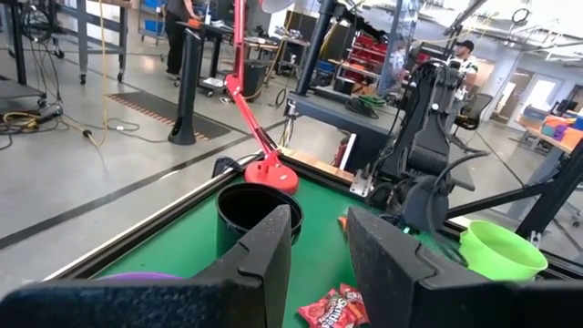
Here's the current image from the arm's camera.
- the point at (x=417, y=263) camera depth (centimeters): 6.5
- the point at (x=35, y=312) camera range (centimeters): 3.6
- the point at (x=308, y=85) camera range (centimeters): 123.1
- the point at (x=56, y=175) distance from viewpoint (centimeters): 194.0
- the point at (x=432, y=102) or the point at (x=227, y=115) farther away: point at (x=227, y=115)
